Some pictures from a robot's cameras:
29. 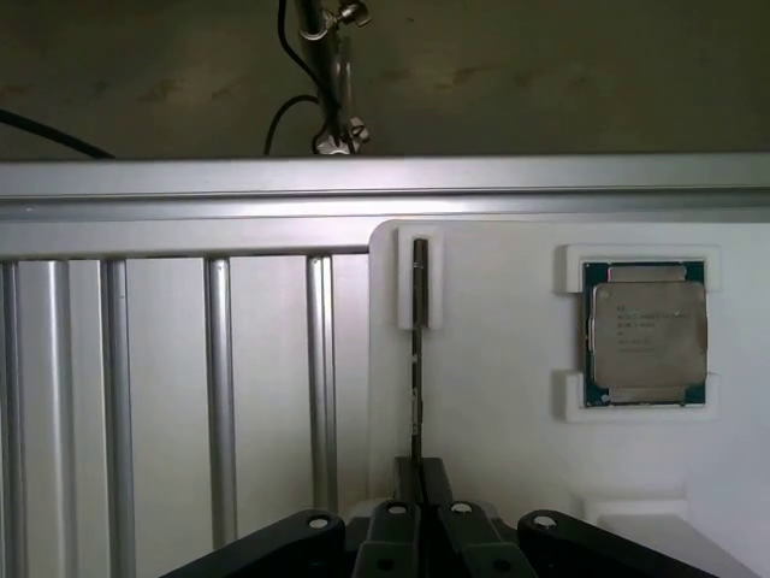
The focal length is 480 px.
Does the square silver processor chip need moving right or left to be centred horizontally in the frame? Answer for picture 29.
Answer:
Left
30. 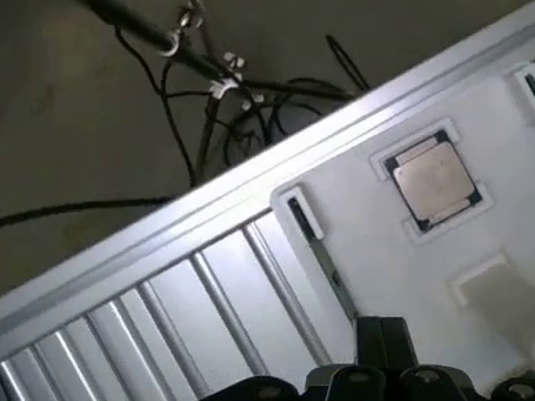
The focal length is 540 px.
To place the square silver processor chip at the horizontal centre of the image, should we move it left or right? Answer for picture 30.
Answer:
Left
